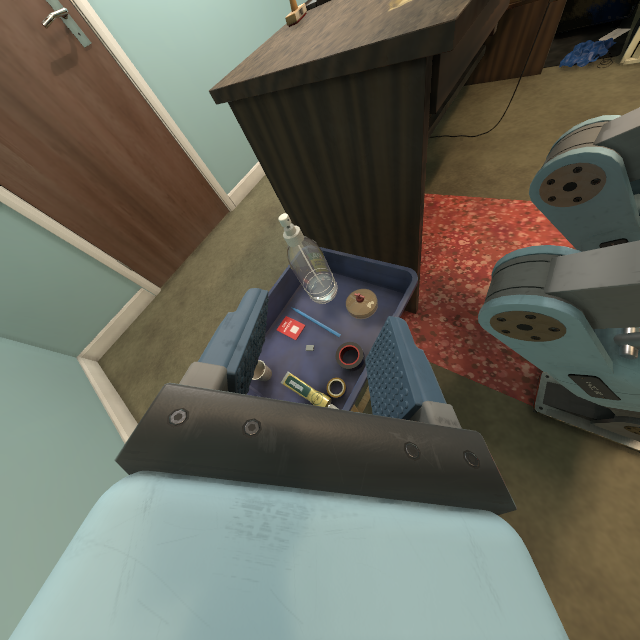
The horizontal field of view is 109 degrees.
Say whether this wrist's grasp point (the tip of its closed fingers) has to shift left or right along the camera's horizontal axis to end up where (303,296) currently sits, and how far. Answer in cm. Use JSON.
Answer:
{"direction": "left", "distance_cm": 4.1}

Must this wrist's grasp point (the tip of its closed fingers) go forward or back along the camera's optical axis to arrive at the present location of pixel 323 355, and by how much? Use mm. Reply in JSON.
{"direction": "forward", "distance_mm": 329}

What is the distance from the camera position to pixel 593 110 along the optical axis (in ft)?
3.612

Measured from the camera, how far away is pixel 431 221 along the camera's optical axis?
1106 mm

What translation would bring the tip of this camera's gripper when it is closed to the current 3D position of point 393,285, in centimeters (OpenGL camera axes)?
(15.0, 7.6, -34.0)

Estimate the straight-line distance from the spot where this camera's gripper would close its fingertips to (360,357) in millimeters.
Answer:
297

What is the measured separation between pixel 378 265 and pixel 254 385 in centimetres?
35.3

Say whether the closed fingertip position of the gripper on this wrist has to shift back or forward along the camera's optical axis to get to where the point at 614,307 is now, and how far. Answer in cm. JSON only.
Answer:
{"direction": "forward", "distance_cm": 16.5}

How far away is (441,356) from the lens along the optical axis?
808mm

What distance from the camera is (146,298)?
61.15 inches

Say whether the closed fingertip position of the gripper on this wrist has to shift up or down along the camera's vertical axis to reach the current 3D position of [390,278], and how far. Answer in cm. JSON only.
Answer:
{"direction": "up", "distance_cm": 8.9}

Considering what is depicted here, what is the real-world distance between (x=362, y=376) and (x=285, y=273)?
0.296 metres

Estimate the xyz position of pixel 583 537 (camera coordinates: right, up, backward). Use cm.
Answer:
(60.8, -50.2, -52.8)

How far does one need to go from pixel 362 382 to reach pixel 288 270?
0.307 metres

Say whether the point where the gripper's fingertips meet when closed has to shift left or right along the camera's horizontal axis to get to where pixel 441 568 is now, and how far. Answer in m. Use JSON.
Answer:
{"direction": "right", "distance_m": 0.022}

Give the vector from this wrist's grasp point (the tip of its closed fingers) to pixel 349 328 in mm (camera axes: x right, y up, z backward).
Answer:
(59, -12, -338)

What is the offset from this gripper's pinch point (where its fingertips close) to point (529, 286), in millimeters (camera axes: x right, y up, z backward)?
(313, 55, -212)

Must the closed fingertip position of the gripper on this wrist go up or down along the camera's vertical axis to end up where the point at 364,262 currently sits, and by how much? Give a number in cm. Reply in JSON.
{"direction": "up", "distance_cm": 12.3}

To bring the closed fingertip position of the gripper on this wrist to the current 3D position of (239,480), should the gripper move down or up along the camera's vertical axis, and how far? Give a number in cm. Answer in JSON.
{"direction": "down", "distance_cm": 3.1}

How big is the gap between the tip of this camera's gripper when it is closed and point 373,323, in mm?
343
